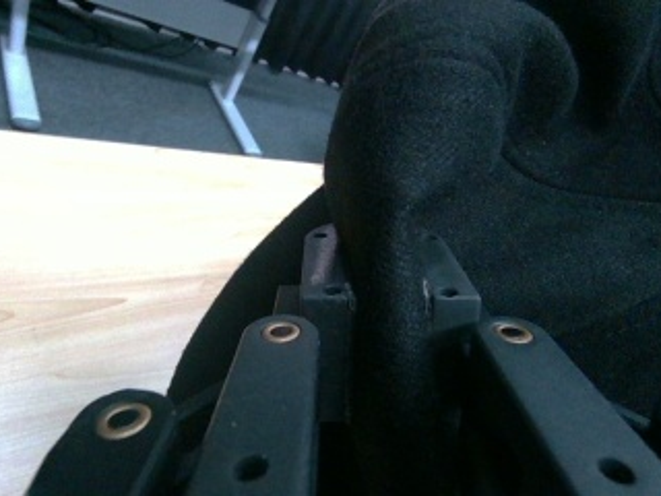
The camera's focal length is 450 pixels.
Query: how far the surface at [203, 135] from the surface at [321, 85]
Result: I'd say 1.21 m.
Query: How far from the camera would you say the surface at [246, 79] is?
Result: The surface at [246, 79] sits about 2.15 m away.
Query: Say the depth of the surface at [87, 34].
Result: Close to 1.70 m.
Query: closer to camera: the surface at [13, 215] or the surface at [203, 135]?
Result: The surface at [13, 215] is in front.
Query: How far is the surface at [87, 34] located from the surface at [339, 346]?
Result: Close to 2.05 m.
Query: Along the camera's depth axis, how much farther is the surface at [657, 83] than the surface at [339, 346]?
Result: Looks like 0.09 m.
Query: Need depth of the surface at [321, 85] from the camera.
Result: 2.63 m from the camera.
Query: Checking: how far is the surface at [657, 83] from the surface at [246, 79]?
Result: Looks like 2.18 m.
